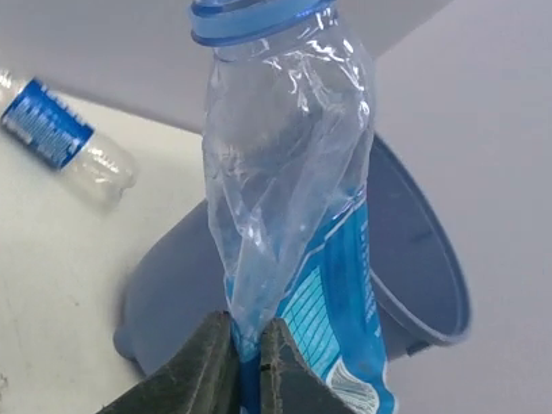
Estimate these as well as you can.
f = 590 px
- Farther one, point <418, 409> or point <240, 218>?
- Point <418, 409>.
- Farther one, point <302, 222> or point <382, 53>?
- Point <382, 53>.
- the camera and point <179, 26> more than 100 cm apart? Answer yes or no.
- No.
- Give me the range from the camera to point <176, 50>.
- 73.8 cm.
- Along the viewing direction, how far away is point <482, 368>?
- 77.9 cm.
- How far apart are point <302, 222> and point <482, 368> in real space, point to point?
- 72.3 cm.
